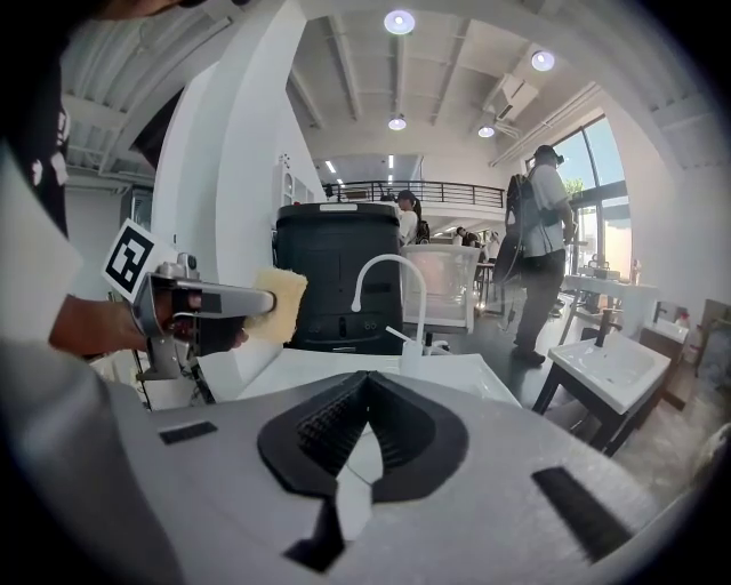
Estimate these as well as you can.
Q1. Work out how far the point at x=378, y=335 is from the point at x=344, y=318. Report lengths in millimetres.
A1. Approx. 166 millimetres.

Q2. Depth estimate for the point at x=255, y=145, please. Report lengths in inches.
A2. Approx. 15.3 inches.

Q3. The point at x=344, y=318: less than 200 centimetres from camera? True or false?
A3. True.

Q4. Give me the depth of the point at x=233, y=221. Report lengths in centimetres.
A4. Approx. 36.8 centimetres.

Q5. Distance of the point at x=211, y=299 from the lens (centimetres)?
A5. Approx. 12.9 centimetres.

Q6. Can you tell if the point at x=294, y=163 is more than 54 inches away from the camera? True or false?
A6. True.

